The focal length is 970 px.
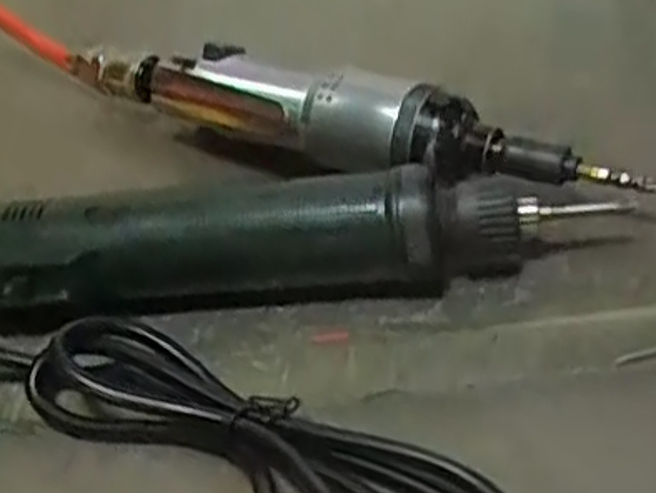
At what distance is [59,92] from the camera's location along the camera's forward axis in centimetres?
50.7

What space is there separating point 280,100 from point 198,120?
0.160ft

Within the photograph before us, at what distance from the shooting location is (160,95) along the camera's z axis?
43.9 centimetres

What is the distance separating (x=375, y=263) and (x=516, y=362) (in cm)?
6.2

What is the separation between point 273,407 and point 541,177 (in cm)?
13.7

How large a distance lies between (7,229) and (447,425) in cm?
18.0

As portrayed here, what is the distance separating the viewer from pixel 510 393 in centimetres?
31.6

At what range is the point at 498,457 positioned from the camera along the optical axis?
30.0 centimetres

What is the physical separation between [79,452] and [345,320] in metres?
0.10

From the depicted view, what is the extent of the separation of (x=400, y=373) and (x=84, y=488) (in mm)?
109

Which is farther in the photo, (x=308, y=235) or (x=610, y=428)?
(x=308, y=235)

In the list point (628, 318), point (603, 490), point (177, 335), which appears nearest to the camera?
point (603, 490)

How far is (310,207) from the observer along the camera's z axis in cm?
35.4

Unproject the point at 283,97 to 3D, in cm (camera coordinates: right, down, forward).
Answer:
(-1.8, -6.2, 40.6)

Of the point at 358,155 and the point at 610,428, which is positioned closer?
the point at 610,428

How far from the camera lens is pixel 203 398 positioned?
316 mm

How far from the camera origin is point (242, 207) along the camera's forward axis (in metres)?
0.36

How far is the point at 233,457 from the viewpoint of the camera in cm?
30.0

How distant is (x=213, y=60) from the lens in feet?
1.41

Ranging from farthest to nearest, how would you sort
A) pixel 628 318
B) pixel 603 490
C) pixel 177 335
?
pixel 177 335 > pixel 628 318 > pixel 603 490

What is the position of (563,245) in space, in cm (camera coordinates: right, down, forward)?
(8.7, 0.0, 35.7)

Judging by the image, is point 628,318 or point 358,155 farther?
point 358,155

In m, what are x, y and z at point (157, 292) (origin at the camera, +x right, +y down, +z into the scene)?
(-0.063, 0.017, 0.365)
